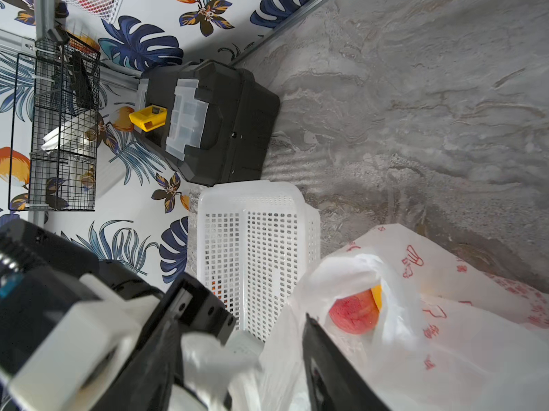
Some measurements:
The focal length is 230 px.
remaining TCP advance to the basket at pixel column 256, row 224 in centimeters?
About 36.6 cm
right shift needed to reach the basket at pixel column 256, row 224? Answer yes or no.
Yes
